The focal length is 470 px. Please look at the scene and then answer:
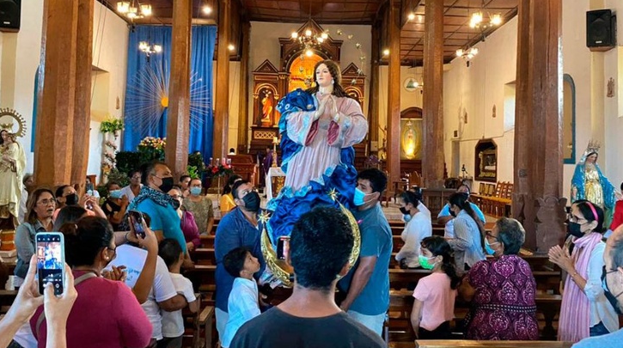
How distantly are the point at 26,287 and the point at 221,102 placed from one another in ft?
40.7

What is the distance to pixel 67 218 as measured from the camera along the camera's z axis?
246 centimetres

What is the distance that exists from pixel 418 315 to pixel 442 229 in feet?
14.1

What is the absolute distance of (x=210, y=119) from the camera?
15356 millimetres

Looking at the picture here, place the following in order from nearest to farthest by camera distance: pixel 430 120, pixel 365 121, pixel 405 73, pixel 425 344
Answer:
pixel 425 344 < pixel 365 121 < pixel 430 120 < pixel 405 73

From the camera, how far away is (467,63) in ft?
59.9

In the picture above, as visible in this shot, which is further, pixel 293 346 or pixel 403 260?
pixel 403 260

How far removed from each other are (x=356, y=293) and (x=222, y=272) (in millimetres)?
973

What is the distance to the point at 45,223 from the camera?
11.9ft

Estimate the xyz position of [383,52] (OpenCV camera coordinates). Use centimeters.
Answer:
(243, -408, 1588)

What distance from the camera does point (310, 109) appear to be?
2787 mm

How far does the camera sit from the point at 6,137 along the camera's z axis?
7227 mm

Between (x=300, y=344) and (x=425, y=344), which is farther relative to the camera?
(x=425, y=344)

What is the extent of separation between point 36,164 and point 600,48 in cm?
989

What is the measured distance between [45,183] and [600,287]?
512 centimetres

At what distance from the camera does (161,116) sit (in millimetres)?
15537

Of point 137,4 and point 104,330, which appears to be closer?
point 104,330

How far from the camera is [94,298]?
166 cm

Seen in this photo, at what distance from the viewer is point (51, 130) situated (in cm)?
515

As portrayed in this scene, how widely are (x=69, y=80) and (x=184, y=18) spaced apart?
13.6 feet

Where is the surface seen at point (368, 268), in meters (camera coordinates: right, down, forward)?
(0.27, 0.46, 2.27)

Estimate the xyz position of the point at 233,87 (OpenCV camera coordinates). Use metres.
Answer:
(-2.94, -3.26, 17.88)

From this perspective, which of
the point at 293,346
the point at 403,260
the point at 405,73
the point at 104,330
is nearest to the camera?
the point at 293,346
